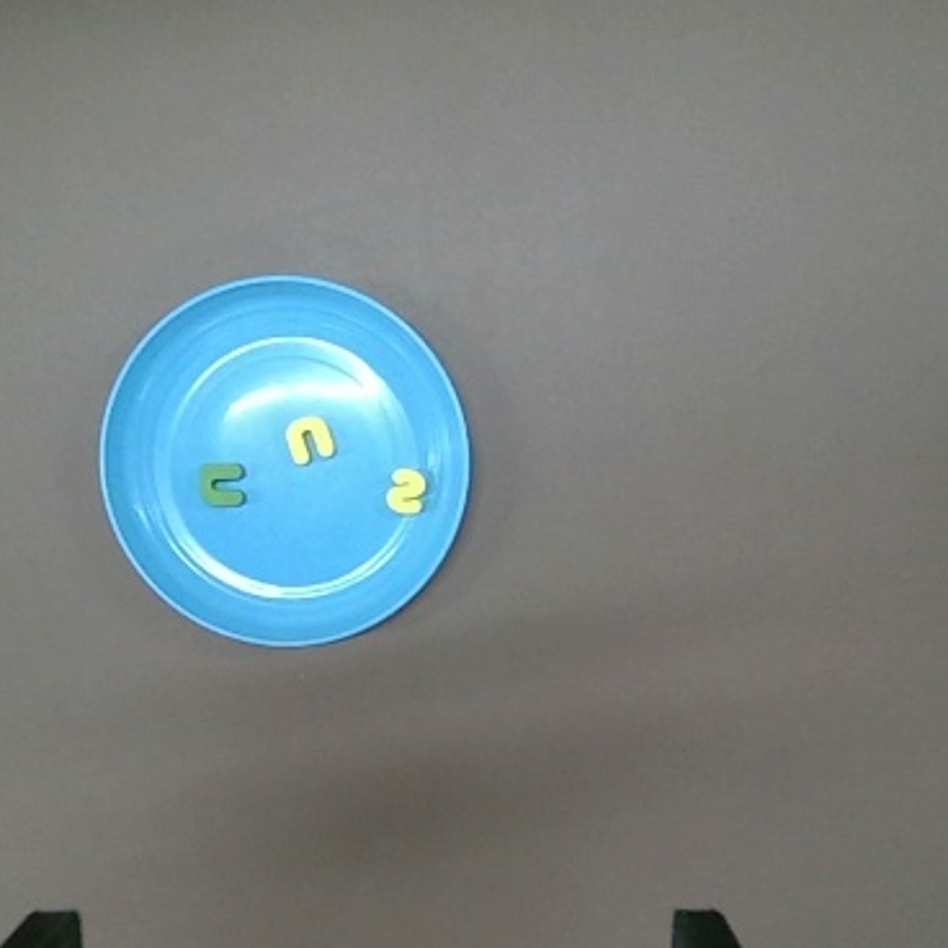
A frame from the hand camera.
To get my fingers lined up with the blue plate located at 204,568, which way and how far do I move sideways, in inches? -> 4.8in left
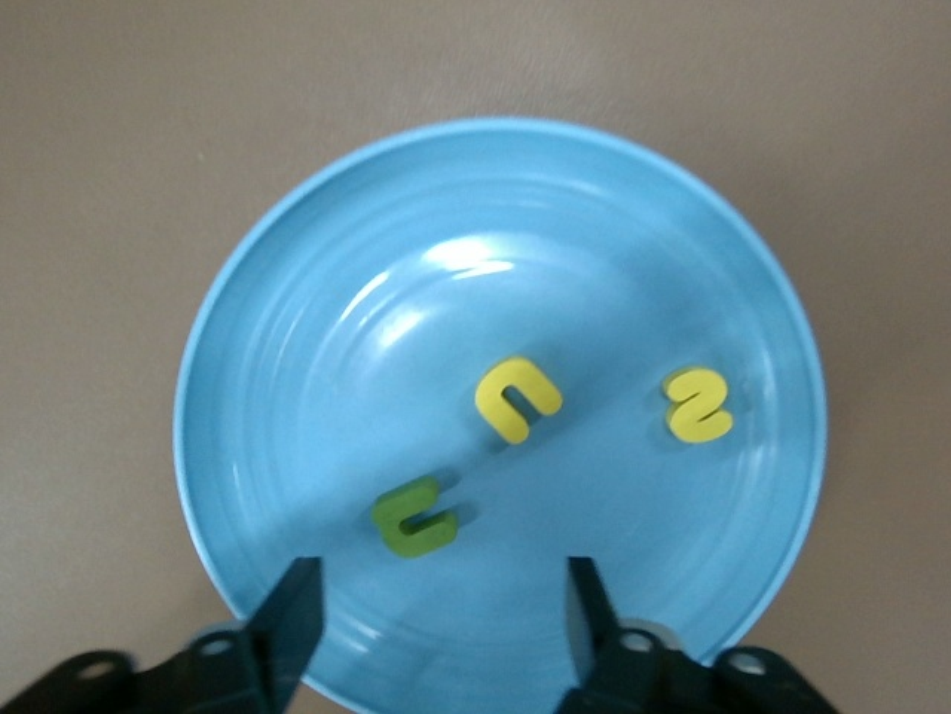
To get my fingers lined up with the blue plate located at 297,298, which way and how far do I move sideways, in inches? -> 1.8in left
